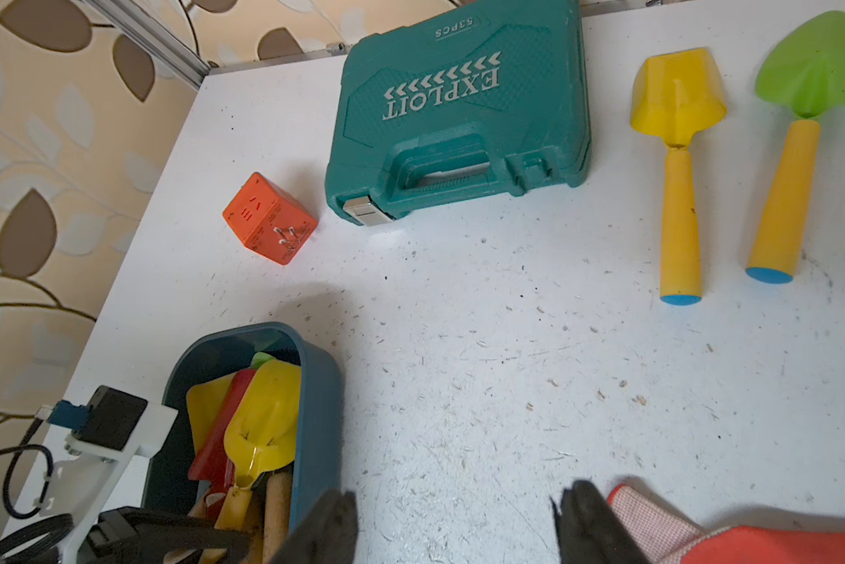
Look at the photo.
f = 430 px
Left or right of the gripper: the storage box at x=465, y=106? Format: JSON
Answer:
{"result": "right"}
How far into the scene is the shovel at x=675, y=92, counting from the camera? (in mm) Format: JSON
Answer:
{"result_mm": 324}
in gripper frame, up/down to the shovel at x=675, y=92? (in mm) Format: JSON Positive means down.
Answer:
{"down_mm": -56}
